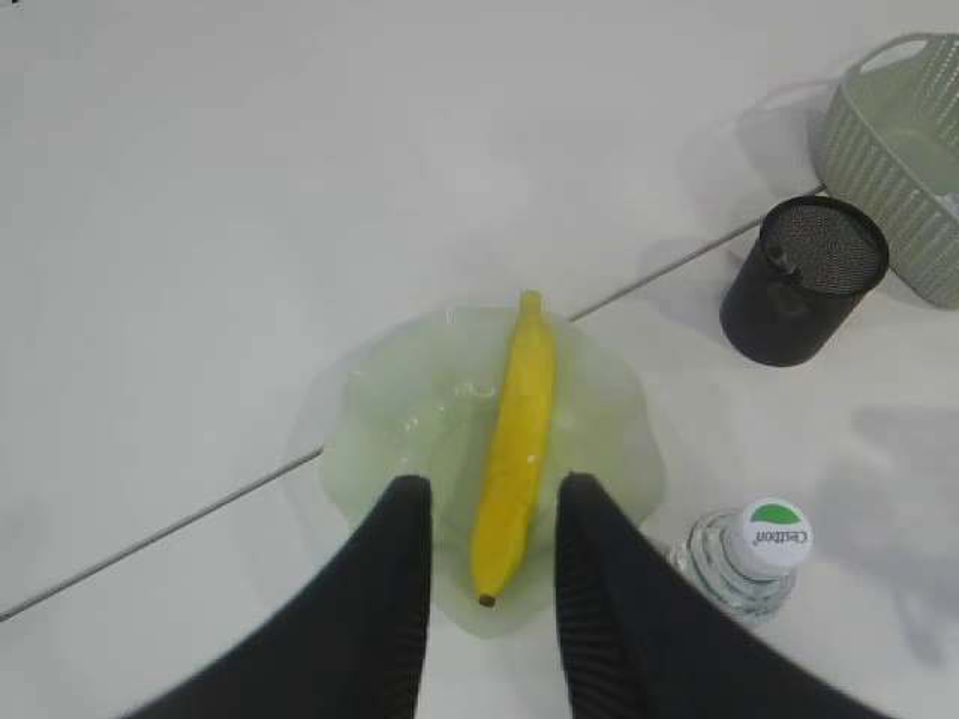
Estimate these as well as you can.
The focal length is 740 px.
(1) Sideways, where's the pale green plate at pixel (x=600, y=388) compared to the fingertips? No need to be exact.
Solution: 79 millimetres right
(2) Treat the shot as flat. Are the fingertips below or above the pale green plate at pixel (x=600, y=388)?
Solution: below
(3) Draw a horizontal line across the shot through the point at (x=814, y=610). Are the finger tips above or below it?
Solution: above
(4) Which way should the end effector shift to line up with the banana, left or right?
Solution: right
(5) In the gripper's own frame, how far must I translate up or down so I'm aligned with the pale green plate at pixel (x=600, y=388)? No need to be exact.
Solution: 148 millimetres down
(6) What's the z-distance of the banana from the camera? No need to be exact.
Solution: ~497 millimetres
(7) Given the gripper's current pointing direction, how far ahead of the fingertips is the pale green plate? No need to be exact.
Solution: ~367 millimetres
